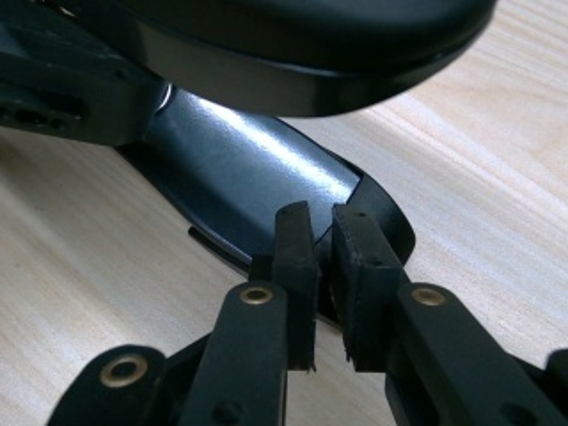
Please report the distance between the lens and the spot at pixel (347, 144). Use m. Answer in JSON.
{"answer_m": 0.143}
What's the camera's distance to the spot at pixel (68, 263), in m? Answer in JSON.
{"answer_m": 0.131}
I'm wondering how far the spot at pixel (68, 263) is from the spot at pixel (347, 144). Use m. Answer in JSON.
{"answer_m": 0.106}
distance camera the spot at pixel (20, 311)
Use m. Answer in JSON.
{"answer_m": 0.125}
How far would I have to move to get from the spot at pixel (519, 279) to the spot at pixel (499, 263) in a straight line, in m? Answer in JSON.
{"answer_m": 0.007}
